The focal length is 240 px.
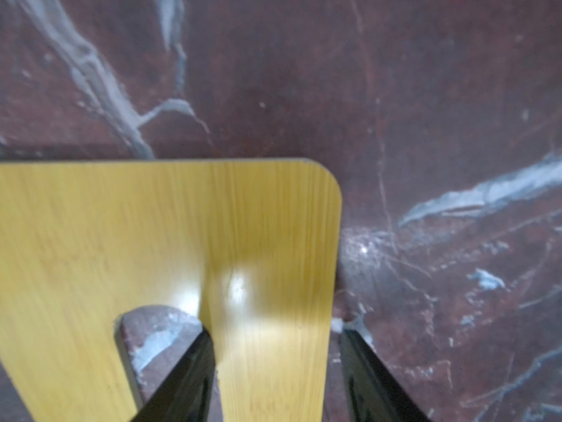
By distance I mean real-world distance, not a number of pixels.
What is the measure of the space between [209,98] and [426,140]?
0.065 metres

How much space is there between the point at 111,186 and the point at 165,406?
2.33 inches

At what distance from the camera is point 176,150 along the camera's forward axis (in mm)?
70

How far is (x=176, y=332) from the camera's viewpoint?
0.094 meters

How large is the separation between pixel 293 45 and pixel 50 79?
65 millimetres

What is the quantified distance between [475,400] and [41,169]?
196 millimetres

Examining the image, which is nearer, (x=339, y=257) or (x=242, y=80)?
(x=242, y=80)

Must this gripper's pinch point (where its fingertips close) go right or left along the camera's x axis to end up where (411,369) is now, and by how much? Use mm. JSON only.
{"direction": "right", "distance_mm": 57}

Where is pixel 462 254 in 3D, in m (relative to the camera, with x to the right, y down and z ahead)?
(0.066, 0.015, 0.086)

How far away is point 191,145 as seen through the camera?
6.9 cm

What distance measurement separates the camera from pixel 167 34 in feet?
0.195

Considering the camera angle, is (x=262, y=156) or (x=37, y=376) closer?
(x=262, y=156)

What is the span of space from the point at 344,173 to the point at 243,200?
33mm

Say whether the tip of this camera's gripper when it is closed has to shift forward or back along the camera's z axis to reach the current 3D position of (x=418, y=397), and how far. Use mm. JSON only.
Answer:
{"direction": "forward", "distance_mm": 17}

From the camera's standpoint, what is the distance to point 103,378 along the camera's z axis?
0.099 meters

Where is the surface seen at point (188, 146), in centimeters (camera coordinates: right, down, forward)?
(-2.7, -1.8, 6.9)

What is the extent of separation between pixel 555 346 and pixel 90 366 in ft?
0.648

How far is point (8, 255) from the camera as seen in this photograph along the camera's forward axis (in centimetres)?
7.9

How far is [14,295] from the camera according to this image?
8.4 centimetres

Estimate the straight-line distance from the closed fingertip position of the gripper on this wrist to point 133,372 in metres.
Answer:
0.065

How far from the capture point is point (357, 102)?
6.7 cm

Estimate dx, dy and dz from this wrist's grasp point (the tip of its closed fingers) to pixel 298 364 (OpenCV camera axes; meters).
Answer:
(0.007, 0.011, 0.005)

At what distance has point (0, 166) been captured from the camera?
0.225 ft

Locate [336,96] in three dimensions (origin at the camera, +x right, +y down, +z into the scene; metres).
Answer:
(0.016, -0.030, 0.066)

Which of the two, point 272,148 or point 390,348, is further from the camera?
point 390,348
